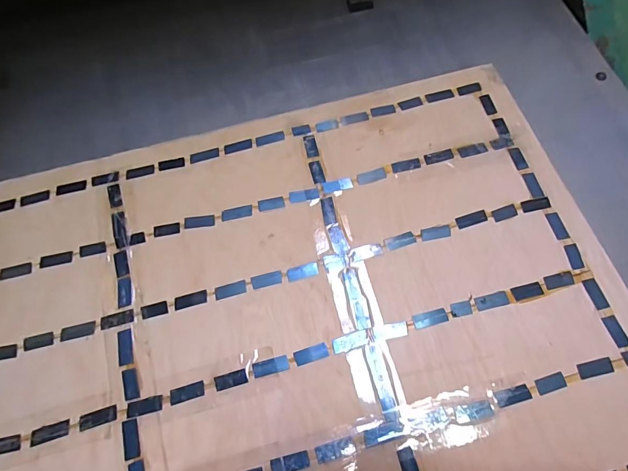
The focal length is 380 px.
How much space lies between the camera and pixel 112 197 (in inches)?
20.94

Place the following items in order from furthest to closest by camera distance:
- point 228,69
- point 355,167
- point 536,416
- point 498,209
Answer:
point 228,69, point 355,167, point 498,209, point 536,416

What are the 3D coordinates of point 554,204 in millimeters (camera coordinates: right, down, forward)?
(306, -40, 454)

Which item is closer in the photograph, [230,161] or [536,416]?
[536,416]

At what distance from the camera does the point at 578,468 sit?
32.6cm

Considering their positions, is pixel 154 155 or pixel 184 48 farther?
pixel 184 48

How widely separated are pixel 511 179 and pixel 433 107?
0.508 ft

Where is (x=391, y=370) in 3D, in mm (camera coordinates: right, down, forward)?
(85, 146, 390)

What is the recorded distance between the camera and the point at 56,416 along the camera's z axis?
1.363ft

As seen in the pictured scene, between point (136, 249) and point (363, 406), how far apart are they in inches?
13.20

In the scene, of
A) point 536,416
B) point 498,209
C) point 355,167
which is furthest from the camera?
point 355,167

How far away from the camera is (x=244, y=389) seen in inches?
15.87

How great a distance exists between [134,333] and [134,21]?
2.026 feet

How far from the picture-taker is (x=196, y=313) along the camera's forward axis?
0.448m

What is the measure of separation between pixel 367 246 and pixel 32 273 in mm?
412

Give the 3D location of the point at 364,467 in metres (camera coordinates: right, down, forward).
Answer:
(0.050, 0.231, 0.355)

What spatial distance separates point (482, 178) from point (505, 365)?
23.7 centimetres

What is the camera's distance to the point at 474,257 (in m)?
0.435

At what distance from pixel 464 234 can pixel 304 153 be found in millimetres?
240

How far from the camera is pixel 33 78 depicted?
69.5cm

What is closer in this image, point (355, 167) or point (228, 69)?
point (355, 167)

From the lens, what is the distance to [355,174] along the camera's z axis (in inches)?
19.76

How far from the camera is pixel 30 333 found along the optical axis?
0.462 metres
